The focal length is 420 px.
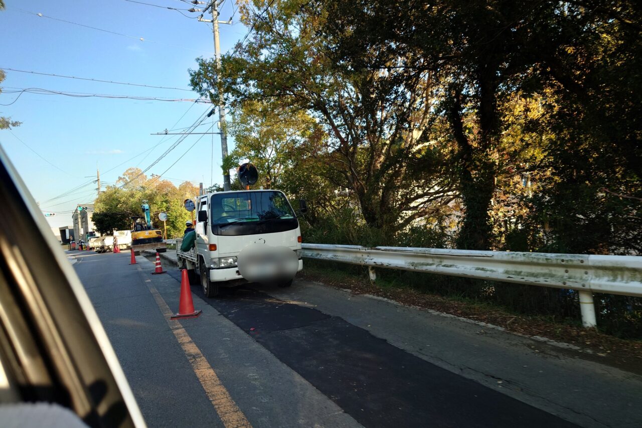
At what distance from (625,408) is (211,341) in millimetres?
4561

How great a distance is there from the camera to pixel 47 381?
1.10m

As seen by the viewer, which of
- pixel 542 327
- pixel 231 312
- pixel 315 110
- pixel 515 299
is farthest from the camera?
pixel 315 110

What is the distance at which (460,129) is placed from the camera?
9.24 m

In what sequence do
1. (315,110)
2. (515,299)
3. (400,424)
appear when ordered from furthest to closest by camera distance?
(315,110), (515,299), (400,424)

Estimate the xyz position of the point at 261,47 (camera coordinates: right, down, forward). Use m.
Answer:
(-1.73, -4.84, 12.09)

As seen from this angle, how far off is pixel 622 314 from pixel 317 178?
10.8 m

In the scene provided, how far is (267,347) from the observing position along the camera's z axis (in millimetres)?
5219

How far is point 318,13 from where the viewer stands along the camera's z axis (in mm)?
11227

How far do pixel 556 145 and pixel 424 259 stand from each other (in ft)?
9.55

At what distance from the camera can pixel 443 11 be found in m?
7.29

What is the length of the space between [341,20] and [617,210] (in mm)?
6563

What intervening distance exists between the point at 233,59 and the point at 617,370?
11231 mm

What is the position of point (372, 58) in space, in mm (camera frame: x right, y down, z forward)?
(1157, -3453, 9258)

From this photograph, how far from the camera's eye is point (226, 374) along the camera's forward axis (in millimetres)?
4449

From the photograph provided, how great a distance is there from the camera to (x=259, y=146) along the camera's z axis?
21.6 m

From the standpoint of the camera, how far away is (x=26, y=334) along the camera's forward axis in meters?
1.12

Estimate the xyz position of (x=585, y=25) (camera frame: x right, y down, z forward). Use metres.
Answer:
(4.22, -3.02, 6.65)

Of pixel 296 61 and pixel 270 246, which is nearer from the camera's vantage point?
pixel 270 246

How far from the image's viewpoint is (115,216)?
58.4 meters

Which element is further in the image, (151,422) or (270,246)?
(270,246)

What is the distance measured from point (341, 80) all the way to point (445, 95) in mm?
3668
